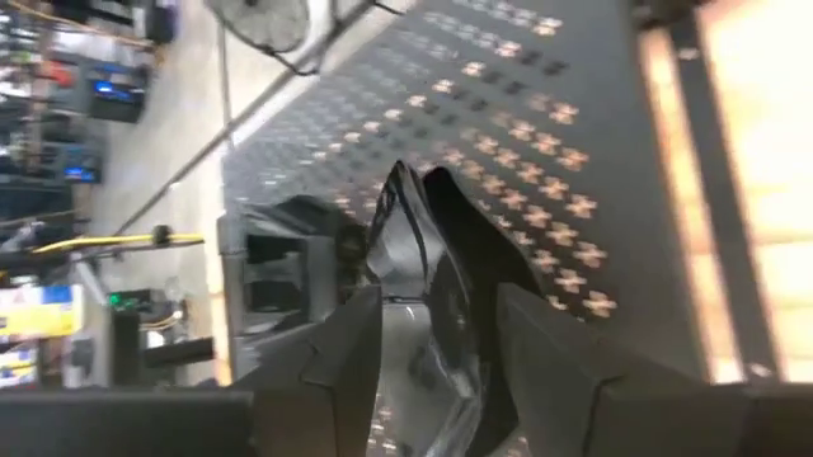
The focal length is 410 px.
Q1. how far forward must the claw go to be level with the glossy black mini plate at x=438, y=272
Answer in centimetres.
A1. 2.1 centimetres.

